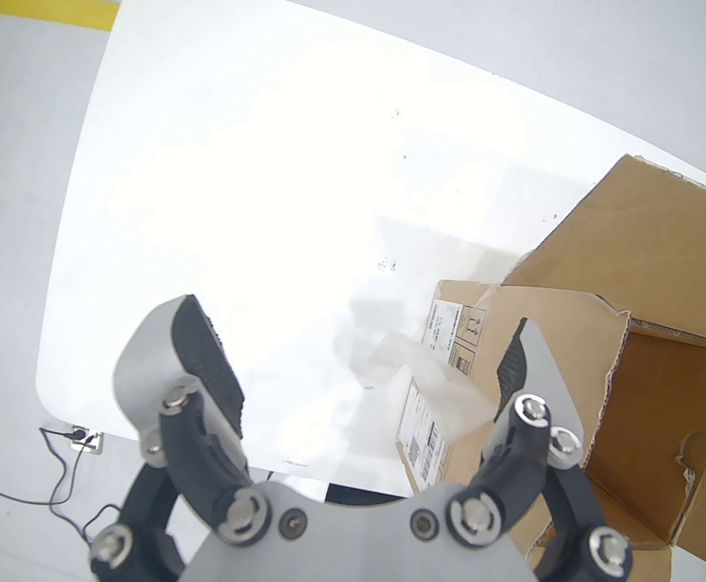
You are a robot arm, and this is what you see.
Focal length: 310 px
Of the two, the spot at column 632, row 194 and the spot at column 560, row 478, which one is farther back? the spot at column 632, row 194
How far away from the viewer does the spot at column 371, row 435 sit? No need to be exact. 419 millimetres
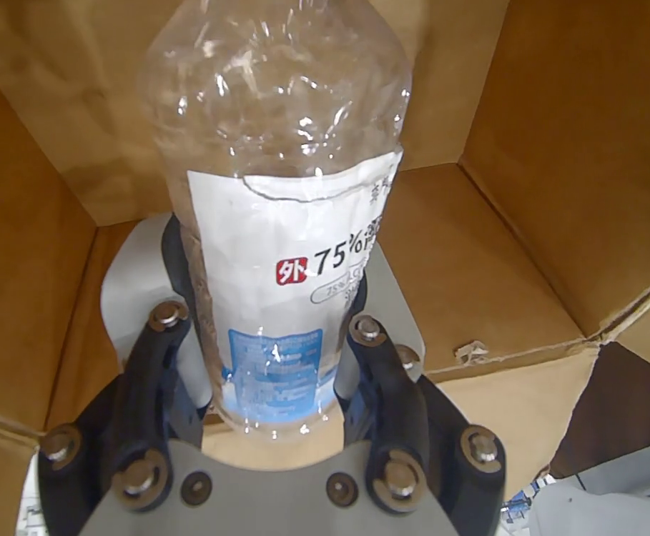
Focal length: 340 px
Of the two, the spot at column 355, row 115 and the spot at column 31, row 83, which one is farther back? the spot at column 31, row 83
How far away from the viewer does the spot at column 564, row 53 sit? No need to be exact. 167 millimetres
